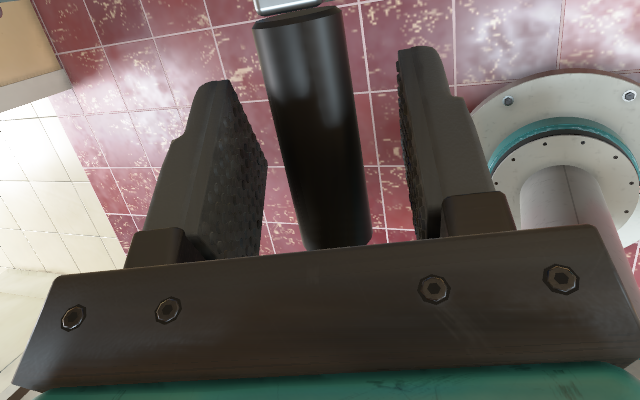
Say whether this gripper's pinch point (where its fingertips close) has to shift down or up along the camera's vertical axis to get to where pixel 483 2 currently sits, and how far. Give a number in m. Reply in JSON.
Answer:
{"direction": "up", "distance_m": 0.435}

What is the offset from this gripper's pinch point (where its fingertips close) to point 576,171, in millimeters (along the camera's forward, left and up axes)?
(797, -572, 37)

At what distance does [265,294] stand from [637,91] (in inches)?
44.46

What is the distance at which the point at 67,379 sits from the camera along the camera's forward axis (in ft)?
0.214

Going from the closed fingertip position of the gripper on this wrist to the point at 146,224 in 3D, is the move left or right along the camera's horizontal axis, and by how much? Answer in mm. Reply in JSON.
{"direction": "left", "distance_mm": 39}

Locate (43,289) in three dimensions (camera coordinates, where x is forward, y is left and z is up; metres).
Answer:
(2.218, 1.480, -0.479)

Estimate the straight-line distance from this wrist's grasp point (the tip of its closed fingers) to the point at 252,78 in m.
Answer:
1.227

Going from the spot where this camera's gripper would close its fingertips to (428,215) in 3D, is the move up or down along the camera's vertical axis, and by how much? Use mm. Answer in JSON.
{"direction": "down", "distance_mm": 30}

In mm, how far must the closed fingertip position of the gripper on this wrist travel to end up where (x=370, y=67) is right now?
1073

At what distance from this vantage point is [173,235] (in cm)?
8.5

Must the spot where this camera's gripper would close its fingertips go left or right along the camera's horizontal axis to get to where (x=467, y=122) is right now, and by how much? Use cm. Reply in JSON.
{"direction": "right", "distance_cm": 3.1}

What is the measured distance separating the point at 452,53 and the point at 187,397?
3.679ft

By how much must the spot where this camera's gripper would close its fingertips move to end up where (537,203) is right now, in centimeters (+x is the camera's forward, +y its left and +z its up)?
(74.6, -45.8, -3.4)

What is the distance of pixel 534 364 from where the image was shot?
5.6 cm

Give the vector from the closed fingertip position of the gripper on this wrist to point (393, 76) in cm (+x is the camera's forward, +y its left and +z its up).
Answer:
(100.0, -19.9, 31.0)

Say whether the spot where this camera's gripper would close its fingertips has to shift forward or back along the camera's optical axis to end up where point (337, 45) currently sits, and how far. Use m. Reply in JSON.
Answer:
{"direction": "back", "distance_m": 0.033}

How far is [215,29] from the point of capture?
1.247 meters

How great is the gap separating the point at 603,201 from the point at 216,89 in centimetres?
96.5

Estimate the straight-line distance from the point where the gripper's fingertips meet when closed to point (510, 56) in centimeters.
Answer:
104.0

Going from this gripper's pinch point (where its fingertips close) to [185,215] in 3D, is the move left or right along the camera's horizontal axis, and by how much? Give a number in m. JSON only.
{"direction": "left", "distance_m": 0.030}
